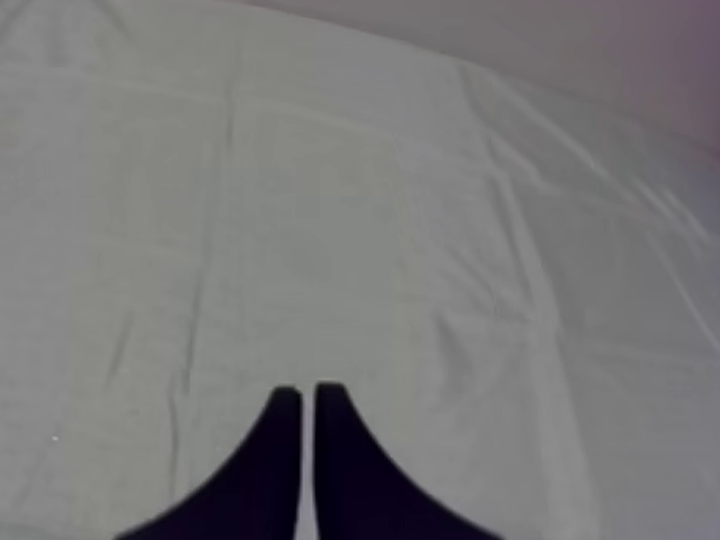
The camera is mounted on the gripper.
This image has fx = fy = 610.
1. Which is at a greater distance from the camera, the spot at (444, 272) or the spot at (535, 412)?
the spot at (444, 272)
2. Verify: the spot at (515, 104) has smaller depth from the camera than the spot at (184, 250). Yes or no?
no
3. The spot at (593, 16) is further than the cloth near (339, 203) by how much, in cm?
16.9 centimeters
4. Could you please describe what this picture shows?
A wrinkled, pale grey-white cloth-like sheet is spread over a surface, with two dark gripper fingers pointing in from the bottom edge.
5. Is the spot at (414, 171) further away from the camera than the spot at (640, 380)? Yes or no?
yes
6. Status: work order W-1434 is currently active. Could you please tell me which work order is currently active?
W-1434
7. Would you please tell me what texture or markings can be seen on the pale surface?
It has creases, folds and wrinkles running across it.
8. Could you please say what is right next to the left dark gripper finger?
The right gripper finger
